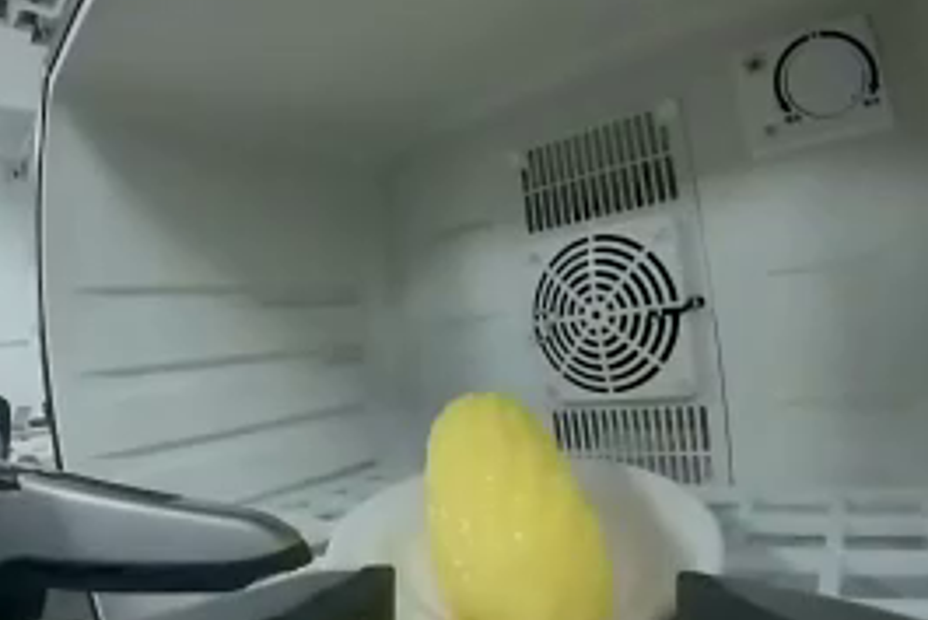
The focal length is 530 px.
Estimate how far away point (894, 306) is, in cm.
19.8
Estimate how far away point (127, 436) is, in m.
0.223
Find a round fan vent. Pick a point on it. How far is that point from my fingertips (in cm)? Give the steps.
Where the fingertips would meet: at (493, 557), depth ≈ 10.7 cm
Round fan vent: at (607, 306), depth ≈ 26.8 cm
Ahead = object depth - fingertip depth = 26.8 - 10.7 = 16.1 cm
Right of the fingertips ≈ 4.9 cm
Down from the fingertips ≈ -5.4 cm
Distance = √(ahead² + right² + down²) = √(16.1² + 4.9² + (-5.4)²) = 17.7 cm
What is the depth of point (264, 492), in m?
0.280
